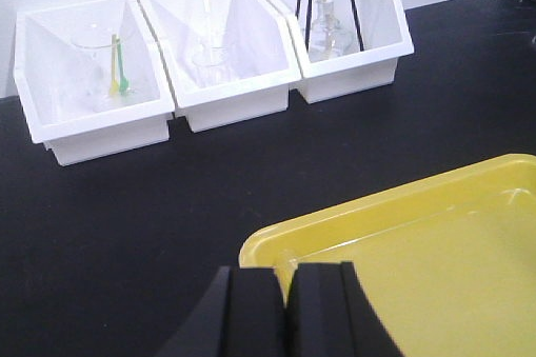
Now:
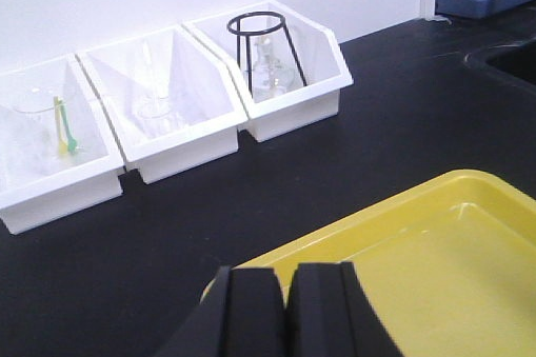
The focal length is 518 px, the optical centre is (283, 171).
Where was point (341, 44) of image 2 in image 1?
[406, 11]
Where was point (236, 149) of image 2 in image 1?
[285, 107]
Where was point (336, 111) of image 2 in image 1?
[391, 79]
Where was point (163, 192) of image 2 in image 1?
[210, 142]
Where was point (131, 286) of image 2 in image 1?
[171, 230]
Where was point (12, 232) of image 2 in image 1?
[60, 163]
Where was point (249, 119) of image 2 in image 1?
[302, 78]
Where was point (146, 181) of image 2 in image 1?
[194, 129]
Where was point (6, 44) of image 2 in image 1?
out of view
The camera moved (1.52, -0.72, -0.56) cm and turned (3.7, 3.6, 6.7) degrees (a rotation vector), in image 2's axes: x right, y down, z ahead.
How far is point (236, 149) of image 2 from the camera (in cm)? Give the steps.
Same point in image 1: (285, 107)
Lens distortion: small
Without the rotation = (285, 107) rotated by (-3.7, -3.6, -6.7) degrees = (247, 143)
Shift in x = 247 - 236 = 11 px
Pixels from centre = 247 - 283 = -36 px
Depth = (focal length * move right - pixels from centre * move ahead) / shift = (518 * 1.52 - (-36) * (-0.56)) / 11 = (787.36 - 20.16) / 11 = 767.2 / 11 = 69.7 cm
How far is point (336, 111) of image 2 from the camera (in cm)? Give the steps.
Same point in image 1: (391, 79)
Lens distortion: small
Without the rotation = (391, 79) rotated by (-3.7, -3.6, -6.7) degrees = (347, 104)
Shift in x = 347 - 336 = 11 px
Pixels from centre = 347 - 283 = 64 px
Depth = (focal length * move right - pixels from centre * move ahead) / shift = (518 * 1.52 - 64 * (-0.56)) / 11 = (787.36 - (-35.84)) / 11 = 823.2 / 11 = 74.8 cm
